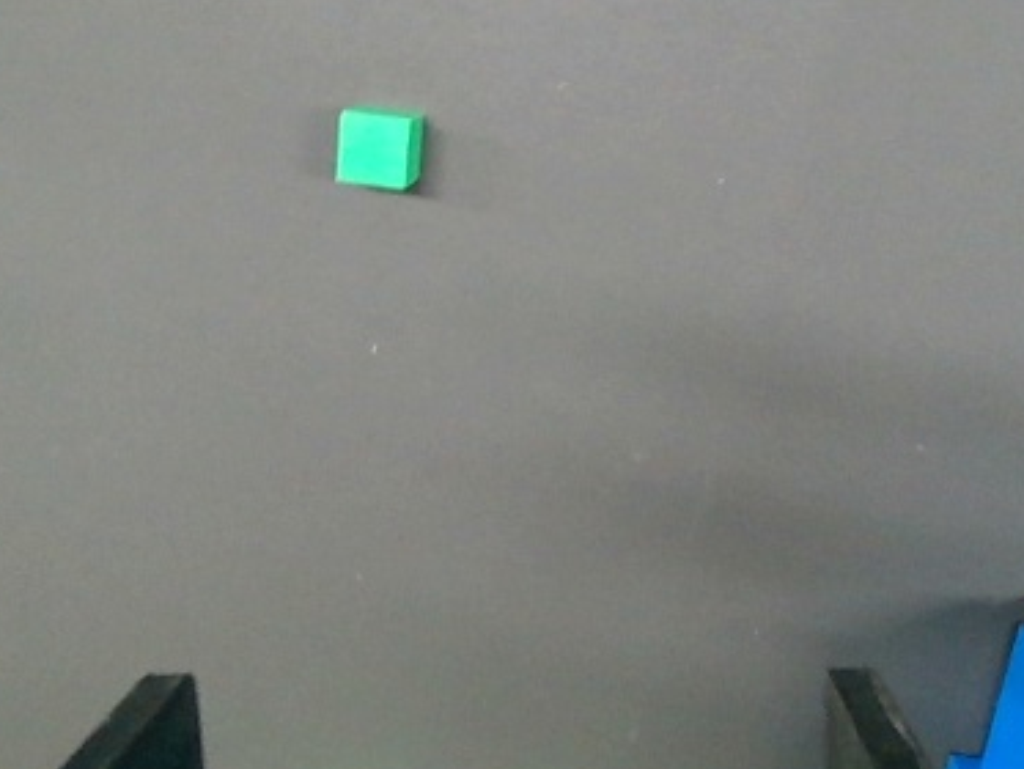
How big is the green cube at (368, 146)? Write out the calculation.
True span ≈ 4.3 cm
Opposite edges: (337, 144), (422, 152)
Apparent span = √((422 − 337)² + (152 − 144)²) = 85 px
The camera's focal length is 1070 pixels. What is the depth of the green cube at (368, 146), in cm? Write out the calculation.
Depth = focal length × true span / apparent span = 1070 × 4.3 / 85 = 54.1 cm
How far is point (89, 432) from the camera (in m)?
0.627
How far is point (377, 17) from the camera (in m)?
0.550
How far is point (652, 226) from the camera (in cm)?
57.0
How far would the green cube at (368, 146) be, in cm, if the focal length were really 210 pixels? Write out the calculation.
Depth = focal length × true span / apparent span = 210 × 4.3 / 85 = 10.6 cm
